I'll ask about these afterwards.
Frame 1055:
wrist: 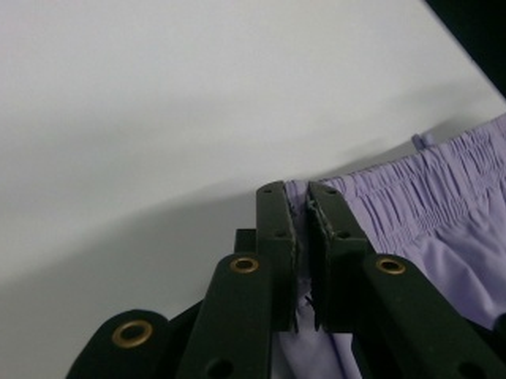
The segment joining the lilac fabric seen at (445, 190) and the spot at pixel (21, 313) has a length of 210 mm.
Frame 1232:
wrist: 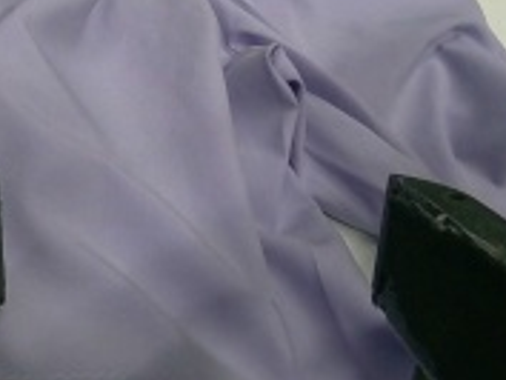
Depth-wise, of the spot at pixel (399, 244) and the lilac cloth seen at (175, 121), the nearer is the spot at pixel (399, 244).
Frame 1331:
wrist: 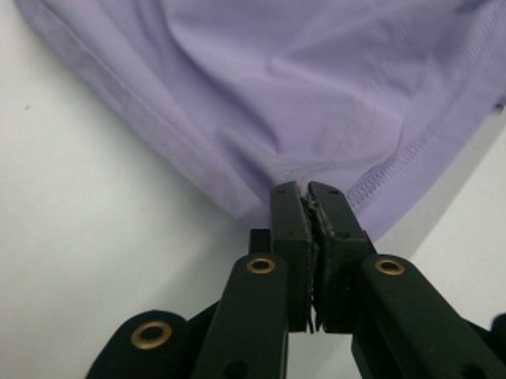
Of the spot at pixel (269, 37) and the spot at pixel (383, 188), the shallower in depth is the spot at pixel (383, 188).
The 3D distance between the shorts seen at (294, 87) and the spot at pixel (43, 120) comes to 131 mm.
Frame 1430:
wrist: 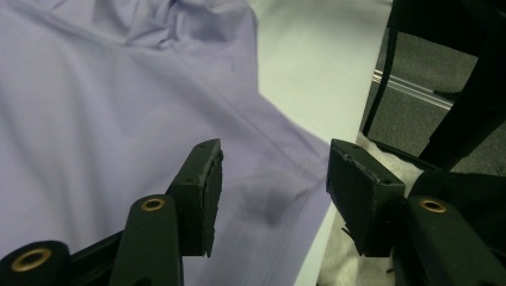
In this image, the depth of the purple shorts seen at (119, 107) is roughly 204 mm.
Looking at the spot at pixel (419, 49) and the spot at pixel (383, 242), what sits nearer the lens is the spot at pixel (383, 242).
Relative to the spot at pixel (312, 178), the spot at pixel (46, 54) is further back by 37 mm.
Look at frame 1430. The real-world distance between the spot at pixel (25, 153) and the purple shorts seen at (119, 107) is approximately 67 mm.
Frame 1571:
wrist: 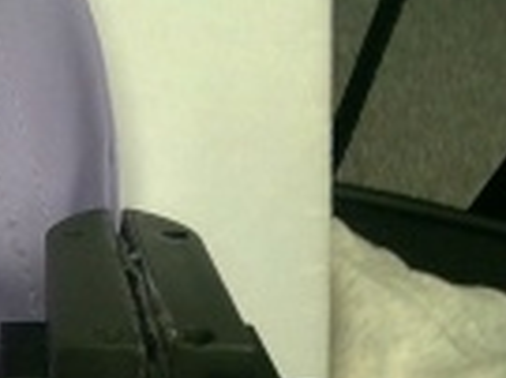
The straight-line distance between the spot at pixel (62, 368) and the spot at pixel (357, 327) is 154 mm.
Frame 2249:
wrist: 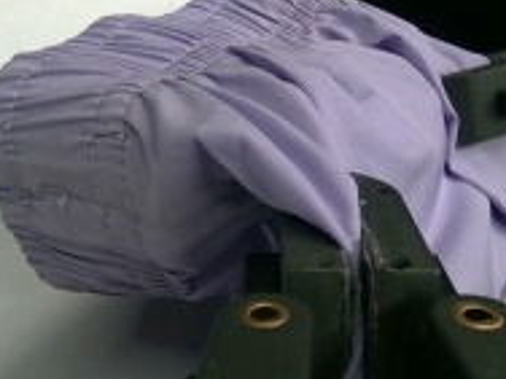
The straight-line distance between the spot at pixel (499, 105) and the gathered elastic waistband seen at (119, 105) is 125 mm.
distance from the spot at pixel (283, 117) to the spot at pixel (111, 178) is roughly 34 mm
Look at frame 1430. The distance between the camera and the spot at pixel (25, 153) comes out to 175 mm.
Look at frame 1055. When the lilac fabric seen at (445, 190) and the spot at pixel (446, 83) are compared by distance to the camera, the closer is the lilac fabric seen at (445, 190).
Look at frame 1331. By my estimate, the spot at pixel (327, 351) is 126 mm from the camera.
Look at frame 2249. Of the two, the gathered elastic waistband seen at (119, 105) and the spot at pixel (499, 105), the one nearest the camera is the gathered elastic waistband seen at (119, 105).
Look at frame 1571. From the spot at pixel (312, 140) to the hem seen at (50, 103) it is 48 mm.
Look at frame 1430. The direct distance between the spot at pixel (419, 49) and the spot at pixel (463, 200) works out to 1442 mm.
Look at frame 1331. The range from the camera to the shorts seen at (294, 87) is 173 mm.
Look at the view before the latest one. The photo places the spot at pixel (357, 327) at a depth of 222 mm.
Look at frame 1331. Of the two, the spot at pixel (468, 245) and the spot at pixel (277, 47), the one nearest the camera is the spot at pixel (468, 245).
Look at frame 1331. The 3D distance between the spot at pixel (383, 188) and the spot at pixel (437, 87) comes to 70 mm.
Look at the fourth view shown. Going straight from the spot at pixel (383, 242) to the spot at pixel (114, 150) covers 177 mm.
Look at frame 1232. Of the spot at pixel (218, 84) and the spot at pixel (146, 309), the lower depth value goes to the spot at pixel (146, 309).
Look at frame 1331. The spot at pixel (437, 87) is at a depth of 171 mm.
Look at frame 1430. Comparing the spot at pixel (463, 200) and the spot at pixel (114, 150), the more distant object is the spot at pixel (463, 200).
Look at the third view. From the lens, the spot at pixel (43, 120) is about 183 mm away.
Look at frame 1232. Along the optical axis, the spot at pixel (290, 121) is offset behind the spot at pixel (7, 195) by 77 mm.
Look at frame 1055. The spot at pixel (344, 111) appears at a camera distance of 213 mm.
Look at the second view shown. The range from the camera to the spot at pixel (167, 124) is 176 mm.
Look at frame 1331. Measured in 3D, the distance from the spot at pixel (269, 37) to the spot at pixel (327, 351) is 156 mm.
